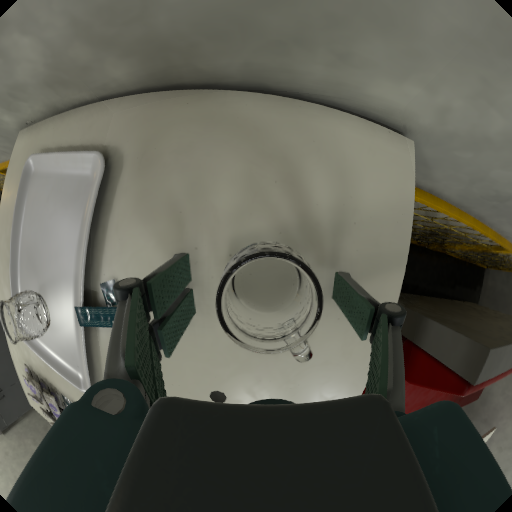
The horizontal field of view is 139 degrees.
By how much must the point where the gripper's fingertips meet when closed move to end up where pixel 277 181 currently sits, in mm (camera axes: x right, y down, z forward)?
(16, -105, 30)

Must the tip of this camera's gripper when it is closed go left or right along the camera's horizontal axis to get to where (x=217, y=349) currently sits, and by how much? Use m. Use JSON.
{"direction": "left", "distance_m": 0.049}

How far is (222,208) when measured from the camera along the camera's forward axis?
206 mm

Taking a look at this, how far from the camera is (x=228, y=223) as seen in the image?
20.7 cm

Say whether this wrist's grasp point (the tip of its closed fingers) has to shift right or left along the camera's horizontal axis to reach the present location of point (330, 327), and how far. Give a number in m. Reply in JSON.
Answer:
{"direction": "right", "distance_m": 0.076}

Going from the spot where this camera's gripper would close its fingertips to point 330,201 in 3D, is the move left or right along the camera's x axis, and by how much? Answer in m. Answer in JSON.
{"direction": "right", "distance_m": 0.071}

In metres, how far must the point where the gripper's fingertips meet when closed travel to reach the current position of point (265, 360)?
0.097

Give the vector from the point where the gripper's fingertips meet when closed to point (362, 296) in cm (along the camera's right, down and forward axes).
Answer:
(6.8, -0.2, -4.2)

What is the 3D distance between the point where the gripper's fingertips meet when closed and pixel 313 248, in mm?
72

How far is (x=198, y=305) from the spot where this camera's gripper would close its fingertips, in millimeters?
81

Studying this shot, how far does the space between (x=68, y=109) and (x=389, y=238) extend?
551 mm

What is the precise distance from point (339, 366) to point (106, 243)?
319 millimetres

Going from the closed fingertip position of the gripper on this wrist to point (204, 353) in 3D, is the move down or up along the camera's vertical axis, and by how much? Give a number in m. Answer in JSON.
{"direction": "down", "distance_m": 0.081}

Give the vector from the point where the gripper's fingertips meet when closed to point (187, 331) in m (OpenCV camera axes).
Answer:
(-0.082, 0.054, 0.043)

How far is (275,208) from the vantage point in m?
0.205

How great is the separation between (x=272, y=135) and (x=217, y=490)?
243mm

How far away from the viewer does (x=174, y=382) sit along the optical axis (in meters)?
0.222

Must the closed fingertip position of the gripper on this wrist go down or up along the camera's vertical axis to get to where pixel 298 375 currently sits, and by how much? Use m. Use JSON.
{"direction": "down", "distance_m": 0.110}

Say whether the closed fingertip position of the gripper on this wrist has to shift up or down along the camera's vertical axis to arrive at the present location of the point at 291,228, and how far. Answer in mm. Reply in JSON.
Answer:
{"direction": "up", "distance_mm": 57}

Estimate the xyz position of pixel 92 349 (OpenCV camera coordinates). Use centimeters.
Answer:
(-24.1, 13.8, 22.4)
